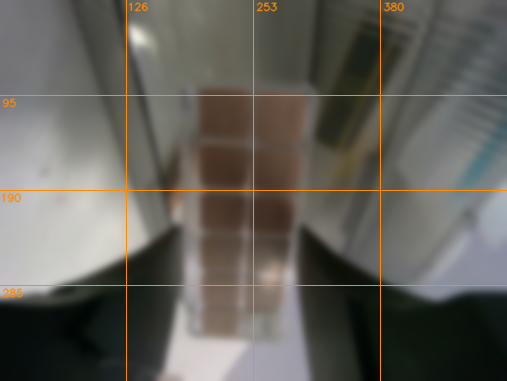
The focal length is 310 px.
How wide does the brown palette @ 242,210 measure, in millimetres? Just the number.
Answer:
47
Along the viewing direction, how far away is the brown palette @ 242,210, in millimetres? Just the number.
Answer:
128
